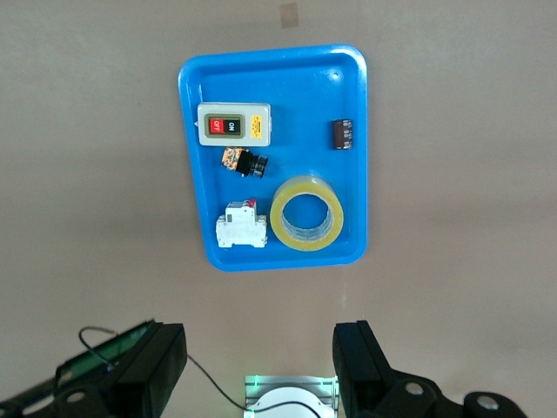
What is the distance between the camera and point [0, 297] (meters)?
It's about 0.622 m away.
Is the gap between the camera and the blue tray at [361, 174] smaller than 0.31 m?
no
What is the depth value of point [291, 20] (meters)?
Roughly 0.470 m from the viewpoint.
